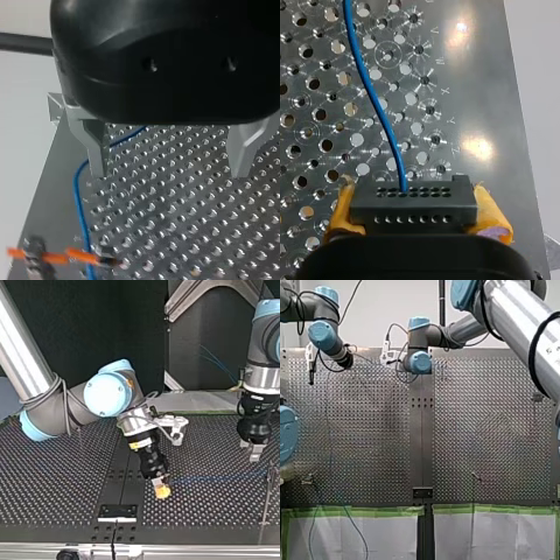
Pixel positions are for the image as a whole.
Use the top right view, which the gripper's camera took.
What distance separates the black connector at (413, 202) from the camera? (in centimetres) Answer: 10.7 cm.
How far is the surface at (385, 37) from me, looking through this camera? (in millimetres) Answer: 227 mm.
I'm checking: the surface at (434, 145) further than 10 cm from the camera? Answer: Yes.
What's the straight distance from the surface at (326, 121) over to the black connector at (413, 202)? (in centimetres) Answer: 13.1 cm.
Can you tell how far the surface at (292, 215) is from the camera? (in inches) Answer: 8.6 in.
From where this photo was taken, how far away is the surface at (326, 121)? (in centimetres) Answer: 22.1 cm.
